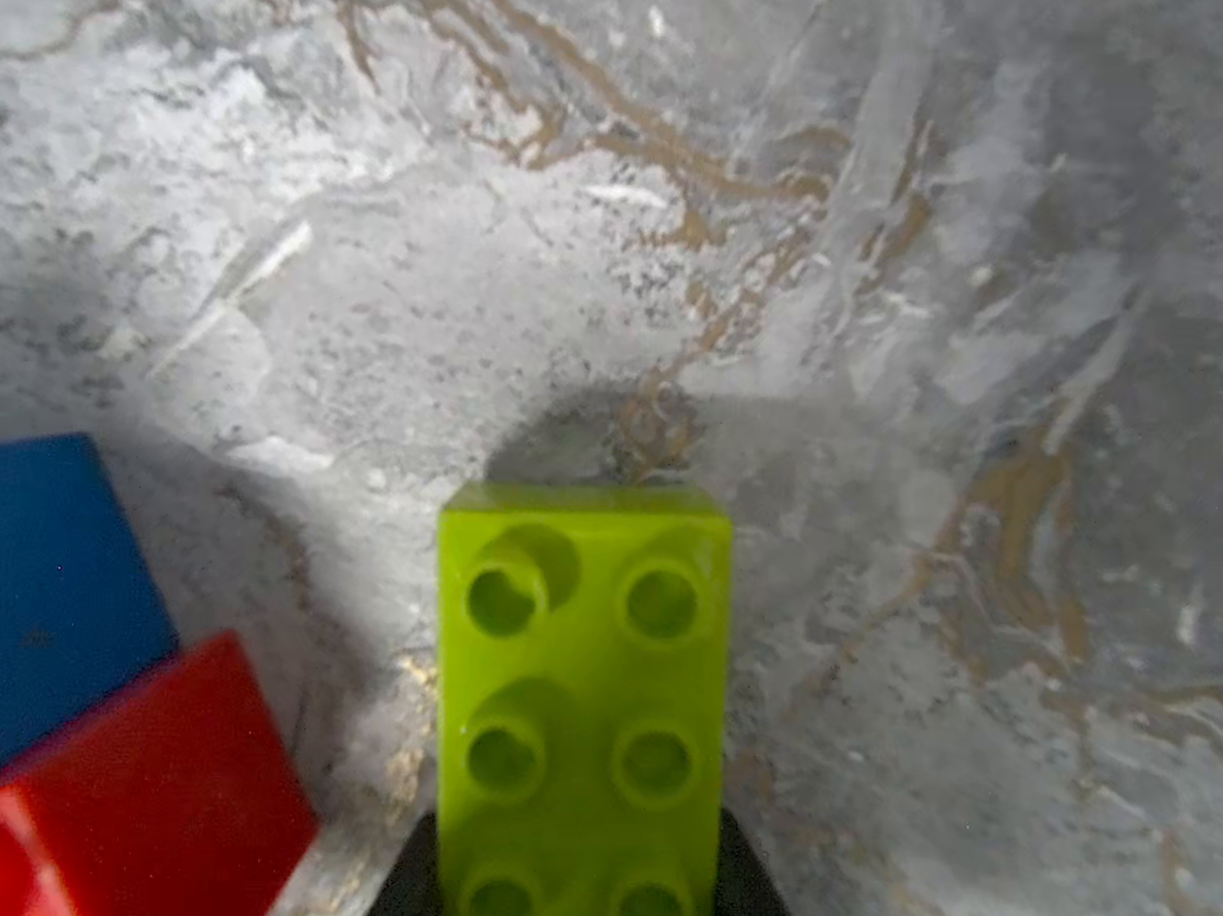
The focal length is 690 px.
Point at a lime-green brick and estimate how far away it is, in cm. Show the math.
Position in the image: (584, 592)
Edges: (439, 785), (720, 788)
Apparent span = √((720 - 439)² + (788 - 785)²) = 281 px
Real span ≈ 3.1 cm
Distance from the camera = focal length × real span / apparent span = 690 × 3.1 / 281 = 7.6 cm
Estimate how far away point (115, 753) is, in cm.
7.4
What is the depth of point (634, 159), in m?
0.090
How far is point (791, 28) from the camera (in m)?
0.087
